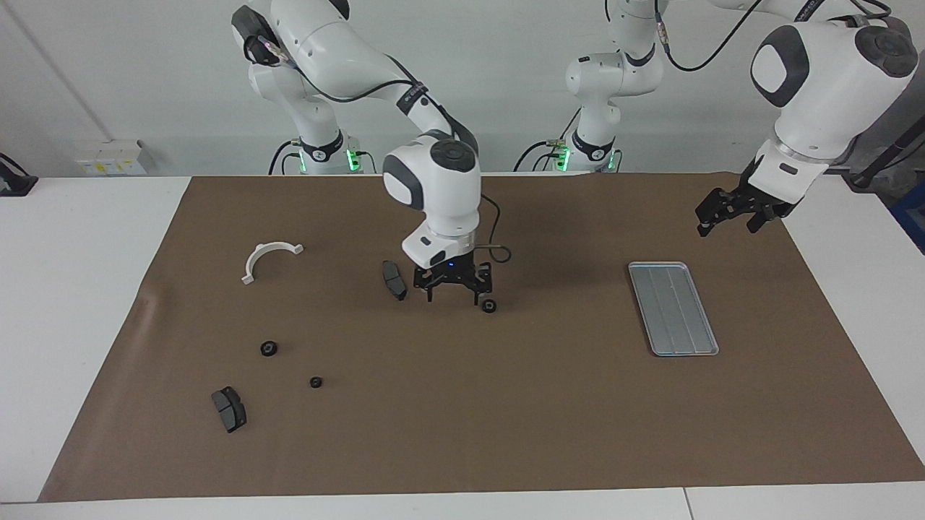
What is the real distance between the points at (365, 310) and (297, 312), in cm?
14.7
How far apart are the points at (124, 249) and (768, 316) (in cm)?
151.3
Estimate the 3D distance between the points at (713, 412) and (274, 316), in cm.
92.5
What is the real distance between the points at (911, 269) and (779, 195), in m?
0.876
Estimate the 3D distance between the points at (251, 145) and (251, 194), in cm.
86.9
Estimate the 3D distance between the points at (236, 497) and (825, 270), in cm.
136.9
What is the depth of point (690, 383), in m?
0.902
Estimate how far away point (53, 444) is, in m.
0.808
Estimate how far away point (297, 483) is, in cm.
78.0
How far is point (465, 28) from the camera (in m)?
1.548
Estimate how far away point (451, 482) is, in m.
0.787
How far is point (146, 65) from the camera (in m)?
1.604
